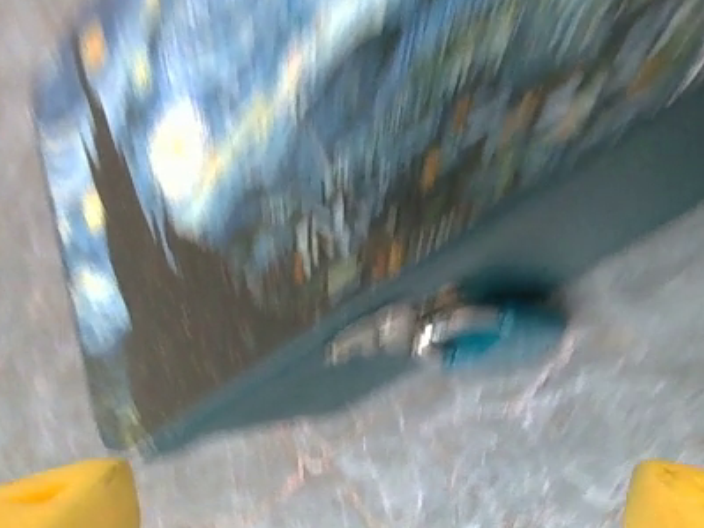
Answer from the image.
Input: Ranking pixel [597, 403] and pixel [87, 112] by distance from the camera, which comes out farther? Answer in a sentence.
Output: Seen from the camera, of pixel [597, 403] and pixel [87, 112] the further one is pixel [87, 112].
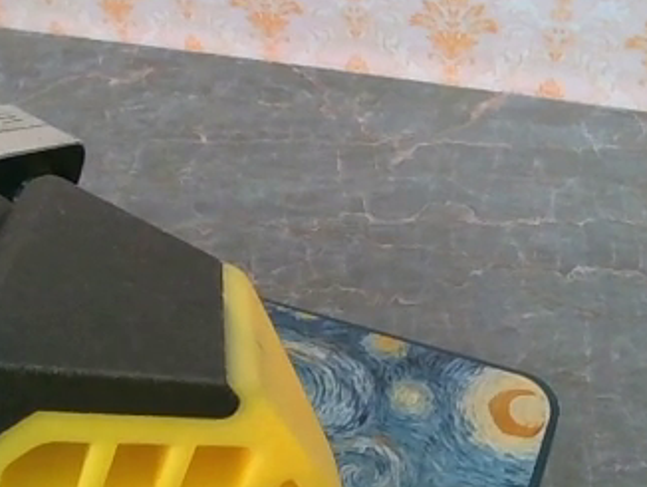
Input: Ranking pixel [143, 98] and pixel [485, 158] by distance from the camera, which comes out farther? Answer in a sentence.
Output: Seen from the camera, of pixel [143, 98] and pixel [485, 158] the further one is pixel [143, 98].
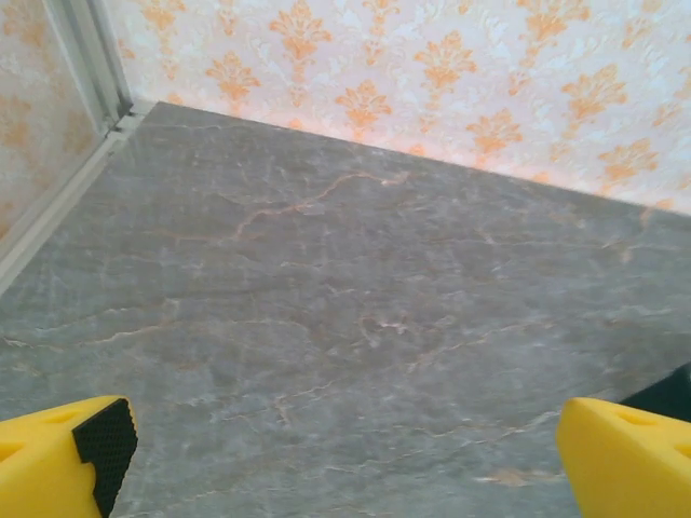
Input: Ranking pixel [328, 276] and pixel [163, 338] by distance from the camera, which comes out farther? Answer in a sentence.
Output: Seen from the camera, of pixel [328, 276] and pixel [163, 338] the further one is pixel [328, 276].
